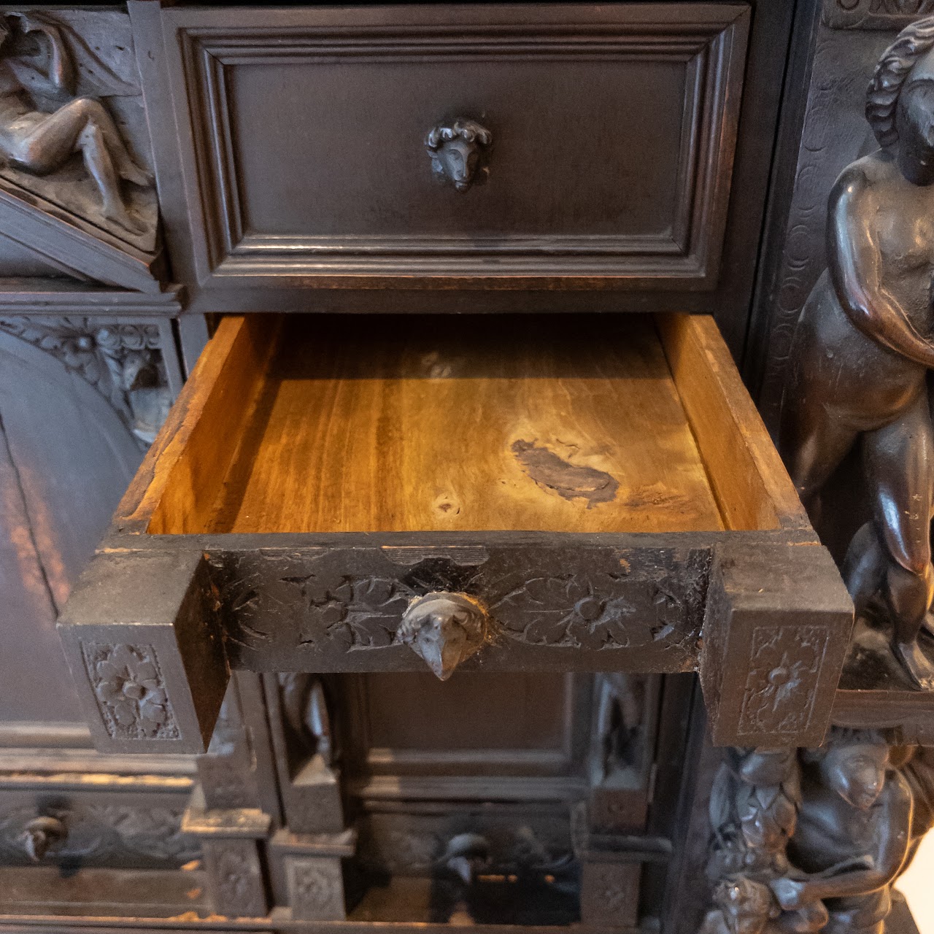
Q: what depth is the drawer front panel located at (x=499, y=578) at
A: The drawer front panel located at (x=499, y=578) has a depth from the camera of 61.1 cm.
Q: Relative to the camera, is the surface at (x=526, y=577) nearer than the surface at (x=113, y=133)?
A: Yes
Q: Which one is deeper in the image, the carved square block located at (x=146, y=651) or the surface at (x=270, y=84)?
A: Seen from the camera, of the surface at (x=270, y=84) and the carved square block located at (x=146, y=651) the further one is the surface at (x=270, y=84).
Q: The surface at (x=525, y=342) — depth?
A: From where the picture was taken, the surface at (x=525, y=342) is about 90.5 cm away.
